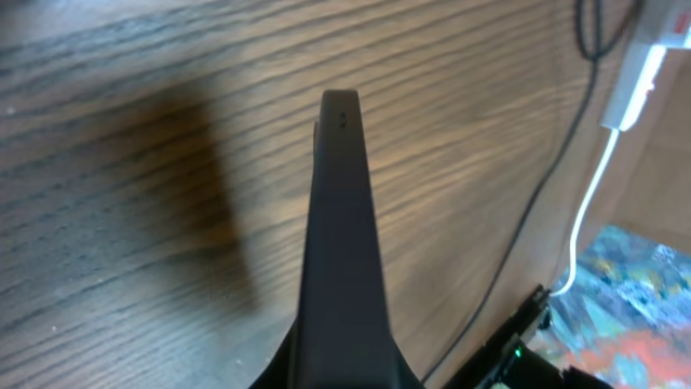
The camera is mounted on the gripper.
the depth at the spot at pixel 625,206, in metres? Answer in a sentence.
The distance from the camera to the spot at pixel 625,206 is 0.814 m.
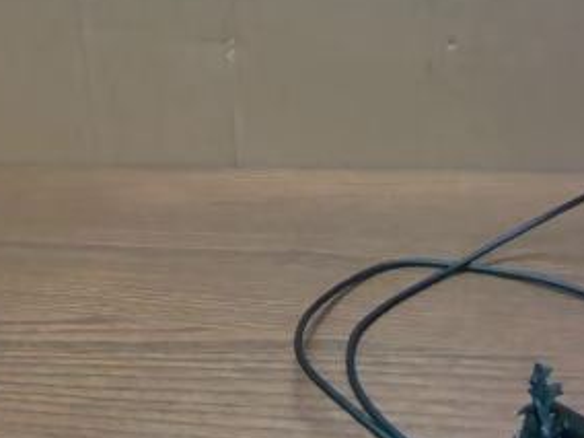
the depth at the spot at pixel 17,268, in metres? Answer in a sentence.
The distance from the camera to the spot at pixel 17,268 is 0.505 m.
